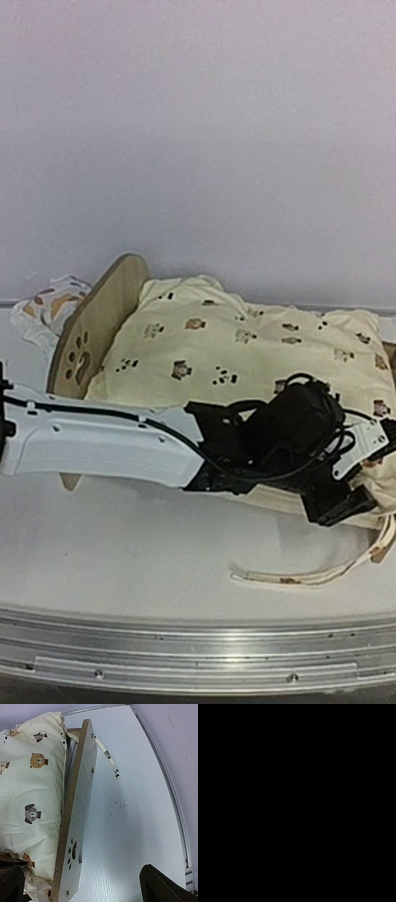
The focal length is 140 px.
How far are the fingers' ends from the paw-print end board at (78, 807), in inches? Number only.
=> 6.3
